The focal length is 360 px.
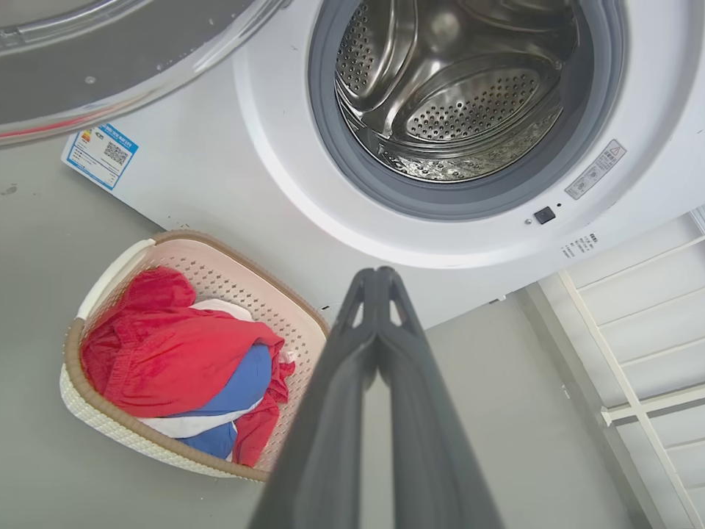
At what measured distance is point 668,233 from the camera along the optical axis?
1563 mm

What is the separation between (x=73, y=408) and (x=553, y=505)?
1.315 metres

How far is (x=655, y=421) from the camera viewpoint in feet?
5.346

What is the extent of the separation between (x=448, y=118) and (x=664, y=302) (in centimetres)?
162.8

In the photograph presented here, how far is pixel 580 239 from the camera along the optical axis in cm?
46.8

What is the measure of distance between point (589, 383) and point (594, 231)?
1784mm

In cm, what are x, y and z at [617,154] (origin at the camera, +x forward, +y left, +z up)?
(39.6, -31.9, 13.3)

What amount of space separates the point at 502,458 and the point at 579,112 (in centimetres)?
98.5

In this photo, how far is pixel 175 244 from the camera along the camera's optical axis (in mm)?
479

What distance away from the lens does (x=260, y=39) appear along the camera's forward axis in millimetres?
379

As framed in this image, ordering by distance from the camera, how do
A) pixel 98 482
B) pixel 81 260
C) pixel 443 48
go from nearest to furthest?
pixel 98 482, pixel 81 260, pixel 443 48

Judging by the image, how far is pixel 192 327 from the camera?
18.29 inches

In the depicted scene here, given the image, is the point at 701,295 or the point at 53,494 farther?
the point at 701,295

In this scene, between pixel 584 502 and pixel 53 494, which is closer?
pixel 53 494

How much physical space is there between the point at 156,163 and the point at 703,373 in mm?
2293

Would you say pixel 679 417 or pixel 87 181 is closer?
pixel 87 181

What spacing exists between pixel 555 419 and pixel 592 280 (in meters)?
0.858

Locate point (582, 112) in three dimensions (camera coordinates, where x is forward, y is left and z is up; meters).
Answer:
(0.376, -0.260, 0.174)

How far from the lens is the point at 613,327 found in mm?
1754

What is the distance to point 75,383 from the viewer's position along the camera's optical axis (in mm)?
332

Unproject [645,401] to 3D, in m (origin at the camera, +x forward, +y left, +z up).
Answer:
(1.656, -1.469, -0.697)

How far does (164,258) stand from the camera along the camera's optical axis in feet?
1.640

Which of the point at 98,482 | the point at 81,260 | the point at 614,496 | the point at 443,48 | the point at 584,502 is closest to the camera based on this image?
the point at 98,482
